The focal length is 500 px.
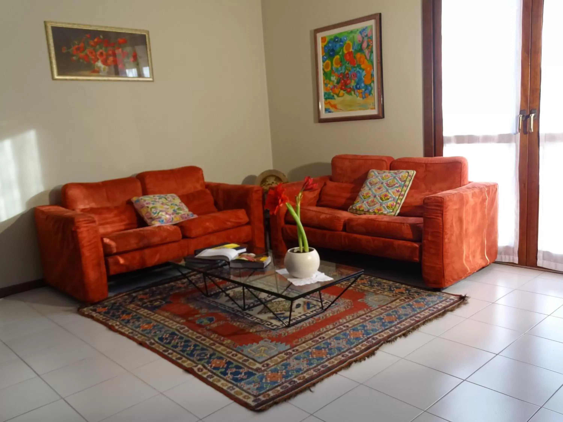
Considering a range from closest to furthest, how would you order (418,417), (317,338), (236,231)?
(418,417) < (317,338) < (236,231)

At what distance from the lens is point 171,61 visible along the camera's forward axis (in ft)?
16.2

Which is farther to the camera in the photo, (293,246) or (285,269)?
(293,246)

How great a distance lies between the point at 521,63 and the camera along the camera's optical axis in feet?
12.2

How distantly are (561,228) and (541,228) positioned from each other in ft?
0.48

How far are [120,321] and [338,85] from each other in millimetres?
3082

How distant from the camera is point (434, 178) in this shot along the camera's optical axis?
4000 millimetres

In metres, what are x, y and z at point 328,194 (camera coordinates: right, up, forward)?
(0.43, 0.15, 4.61)

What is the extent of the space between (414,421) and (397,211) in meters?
2.17

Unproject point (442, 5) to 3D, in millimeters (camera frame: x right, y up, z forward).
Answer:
(1327, 1696, 4098)

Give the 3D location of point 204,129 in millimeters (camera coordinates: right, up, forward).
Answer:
(-806, 859, 5219)

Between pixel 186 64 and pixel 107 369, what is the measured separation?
3.35 metres

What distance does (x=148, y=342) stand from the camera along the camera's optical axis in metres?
2.87

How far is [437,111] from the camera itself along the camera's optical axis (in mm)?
4289

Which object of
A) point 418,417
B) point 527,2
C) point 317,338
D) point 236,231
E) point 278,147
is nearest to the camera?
point 418,417

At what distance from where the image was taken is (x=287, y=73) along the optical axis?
18.0 feet

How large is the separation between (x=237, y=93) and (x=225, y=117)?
1.05 ft

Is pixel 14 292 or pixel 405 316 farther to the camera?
pixel 14 292

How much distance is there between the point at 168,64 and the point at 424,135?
2551 millimetres

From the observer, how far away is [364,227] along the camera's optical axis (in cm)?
379

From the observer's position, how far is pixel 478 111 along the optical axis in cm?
402

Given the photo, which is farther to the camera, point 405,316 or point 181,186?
point 181,186

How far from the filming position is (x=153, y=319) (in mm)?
3191
